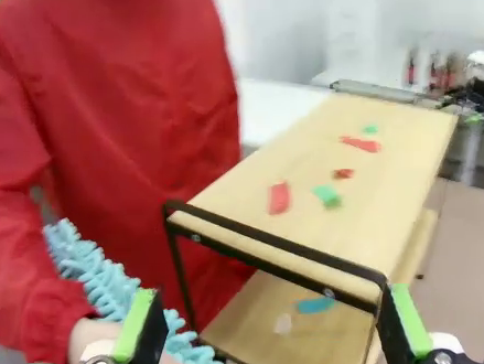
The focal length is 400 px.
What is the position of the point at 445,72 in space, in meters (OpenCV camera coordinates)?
(1.052, -0.571, 1.844)

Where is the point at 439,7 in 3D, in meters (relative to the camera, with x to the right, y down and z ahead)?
(1.624, -1.451, 2.815)

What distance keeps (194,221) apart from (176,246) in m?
0.051

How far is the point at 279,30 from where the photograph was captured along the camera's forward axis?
2110 mm

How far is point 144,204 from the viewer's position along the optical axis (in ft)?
1.884

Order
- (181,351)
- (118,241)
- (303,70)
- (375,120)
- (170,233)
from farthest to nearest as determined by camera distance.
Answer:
(303,70), (118,241), (375,120), (170,233), (181,351)

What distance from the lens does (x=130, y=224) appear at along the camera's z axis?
57.0cm

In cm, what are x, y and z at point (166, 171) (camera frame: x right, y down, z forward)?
(-11.3, -1.5, 58.8)

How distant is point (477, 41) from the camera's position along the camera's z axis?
277.0 centimetres

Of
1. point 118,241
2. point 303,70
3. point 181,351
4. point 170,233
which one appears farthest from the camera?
point 303,70

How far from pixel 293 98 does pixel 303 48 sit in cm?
89.7

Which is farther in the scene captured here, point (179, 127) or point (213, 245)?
point (179, 127)

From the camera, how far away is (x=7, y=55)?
41.8 centimetres

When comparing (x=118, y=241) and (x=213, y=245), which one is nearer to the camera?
(x=213, y=245)

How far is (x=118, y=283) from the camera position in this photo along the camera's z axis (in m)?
0.326

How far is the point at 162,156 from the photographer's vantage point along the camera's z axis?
1.889 ft

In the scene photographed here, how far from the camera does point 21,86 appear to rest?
1.430ft

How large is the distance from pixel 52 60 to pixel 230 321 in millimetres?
399

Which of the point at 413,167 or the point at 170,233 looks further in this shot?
the point at 413,167

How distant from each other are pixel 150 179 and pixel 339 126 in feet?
0.913

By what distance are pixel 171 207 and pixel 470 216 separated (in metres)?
0.784

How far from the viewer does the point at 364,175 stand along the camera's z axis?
39.9cm

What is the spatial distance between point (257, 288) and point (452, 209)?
0.612m
